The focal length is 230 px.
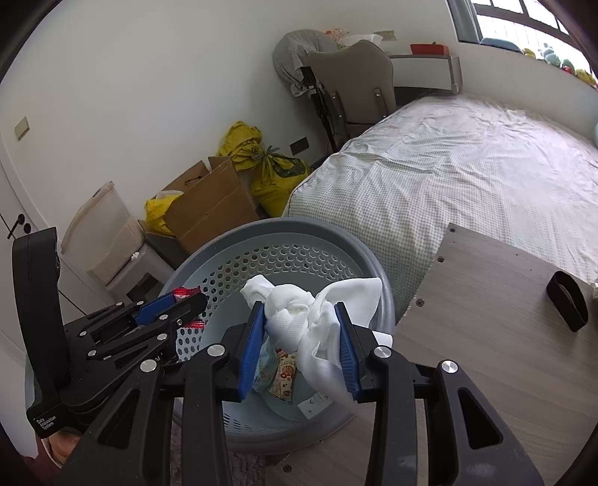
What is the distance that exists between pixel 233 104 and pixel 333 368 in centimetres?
140.4

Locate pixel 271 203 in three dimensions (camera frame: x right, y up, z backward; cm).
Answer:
(-16.3, 27.3, -131.1)

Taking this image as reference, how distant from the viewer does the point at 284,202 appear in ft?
4.19

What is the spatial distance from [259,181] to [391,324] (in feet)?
4.15

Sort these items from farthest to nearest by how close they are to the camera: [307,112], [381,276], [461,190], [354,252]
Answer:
1. [307,112]
2. [461,190]
3. [354,252]
4. [381,276]

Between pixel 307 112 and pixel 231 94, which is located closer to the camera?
pixel 231 94

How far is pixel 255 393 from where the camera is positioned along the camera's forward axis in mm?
362

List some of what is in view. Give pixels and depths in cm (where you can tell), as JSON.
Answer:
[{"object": "black band", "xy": [566, 299]}, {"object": "wooden table", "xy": [486, 337], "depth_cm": 13.8}, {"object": "grey-blue perforated basket", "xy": [299, 226], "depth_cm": 28.2}, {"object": "crumpled white tissue", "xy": [295, 310], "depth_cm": 11.6}, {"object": "red snack wrapper", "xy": [184, 292]}]

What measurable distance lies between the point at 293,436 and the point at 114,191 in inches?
37.24

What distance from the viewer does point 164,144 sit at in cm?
94.4

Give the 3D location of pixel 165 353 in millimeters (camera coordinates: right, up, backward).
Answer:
(-80, -62, -111)

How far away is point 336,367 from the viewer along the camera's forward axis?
10.1 centimetres

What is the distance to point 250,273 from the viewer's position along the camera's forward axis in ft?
1.13

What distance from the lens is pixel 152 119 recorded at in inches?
33.16

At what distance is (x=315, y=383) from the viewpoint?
0.11 meters

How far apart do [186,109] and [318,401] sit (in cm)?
133.3

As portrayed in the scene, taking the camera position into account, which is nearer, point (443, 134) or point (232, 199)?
point (443, 134)

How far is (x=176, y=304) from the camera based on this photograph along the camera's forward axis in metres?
0.16
